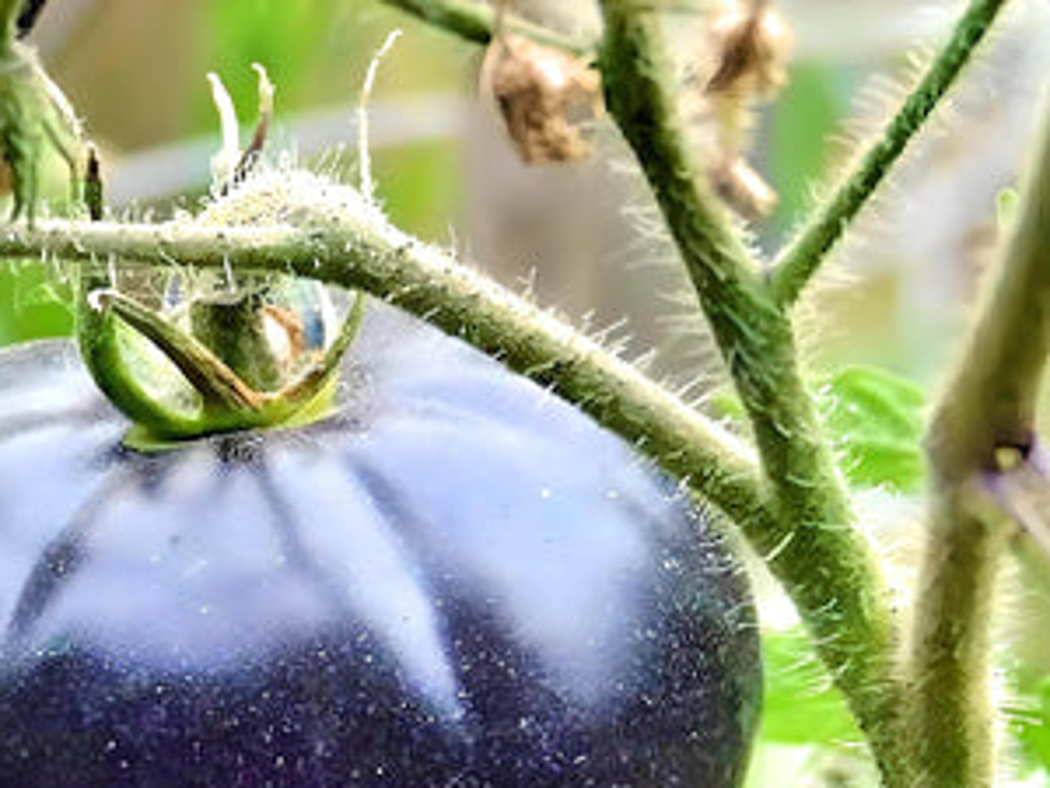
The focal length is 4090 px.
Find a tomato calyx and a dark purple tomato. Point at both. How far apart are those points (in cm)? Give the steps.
Tomato calyx: at (204, 369), depth ~ 32.1 cm
Dark purple tomato: at (260, 712), depth ~ 30.3 cm
Offset across the image ~ 2.7 cm
Depth offset = 32.1 - 30.3 = 1.8 cm
Total distance = sqrt(offset across the image**2 + depth offset**2) = sqrt(2.7**2 + 1.8**2) = 3.2 cm
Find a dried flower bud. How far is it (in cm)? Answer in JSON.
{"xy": [540, 99], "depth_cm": 29.8}
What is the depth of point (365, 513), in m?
0.311
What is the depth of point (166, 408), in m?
0.322
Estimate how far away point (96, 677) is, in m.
0.305
